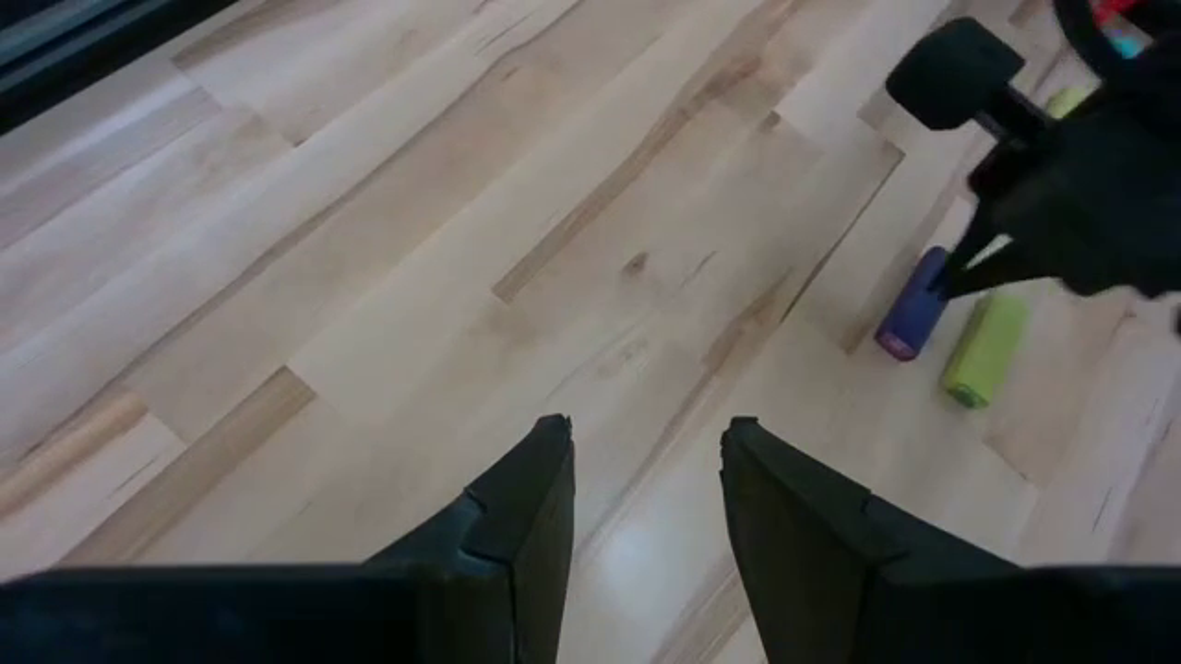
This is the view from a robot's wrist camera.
A puck slides from the purple block at [908, 325] horizontally toward the right border of the image. Will it go over the image's central vertical line? Return JSON.

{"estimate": "no"}

If the robot was trying to centre the yellow-green block at [982, 358], did its aim overshoot to the left? Return JSON.

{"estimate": "yes"}

